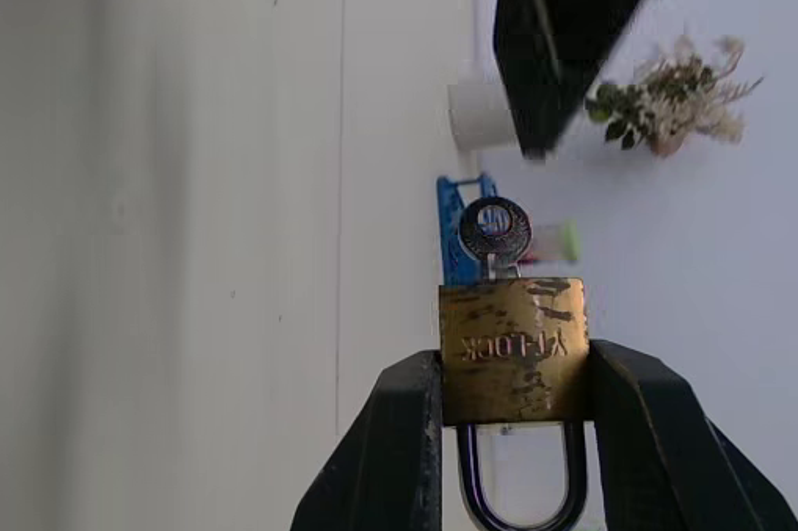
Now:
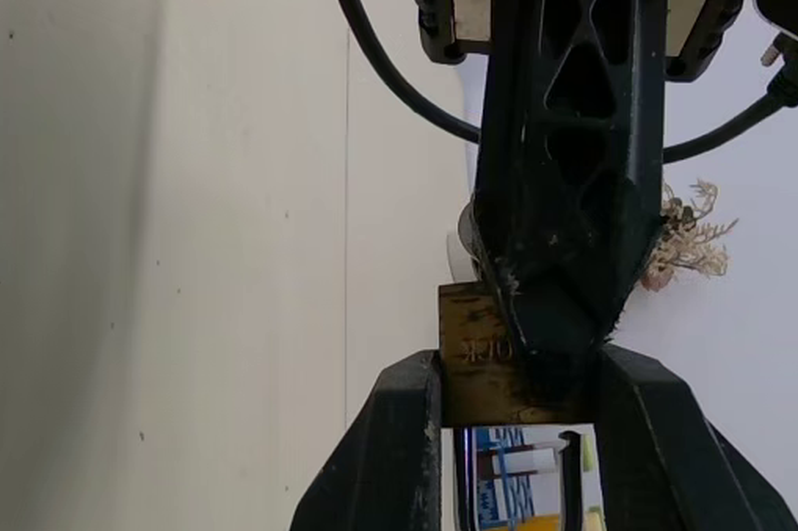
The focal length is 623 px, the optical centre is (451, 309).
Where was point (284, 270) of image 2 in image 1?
[276, 85]
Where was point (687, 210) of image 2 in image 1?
[707, 70]
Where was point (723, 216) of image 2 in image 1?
[747, 74]
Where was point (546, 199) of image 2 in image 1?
moved
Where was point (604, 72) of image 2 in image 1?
moved
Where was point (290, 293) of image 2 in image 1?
[284, 113]
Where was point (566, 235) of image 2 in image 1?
moved
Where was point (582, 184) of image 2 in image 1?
moved
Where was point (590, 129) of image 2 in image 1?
moved
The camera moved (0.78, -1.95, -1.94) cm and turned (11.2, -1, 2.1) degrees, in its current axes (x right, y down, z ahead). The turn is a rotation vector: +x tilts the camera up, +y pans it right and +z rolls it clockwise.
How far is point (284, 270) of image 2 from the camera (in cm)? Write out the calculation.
Match in image 1: (276, 85)
Lens distortion: small
Corrected for the turn = (276, 85) rotated by (-11.2, 1, -2.1) degrees = (290, 222)
Shift in y = 222 - 270 = -48 px
Pixels from centre = 222 - 309 = -87 px
Depth = (focal length · move down - pixels from centre · move ahead) / shift = (623 · (-1.95) - (-87) · (-1.94)) / (-48) = (-1214.85 - 168.78) / (-48) = -1383.63 / (-48) = 28.8 cm
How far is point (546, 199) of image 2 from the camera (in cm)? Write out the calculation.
Match in image 1: it moved, so can't triangulate
Estimated depth ≈ 8.6 cm
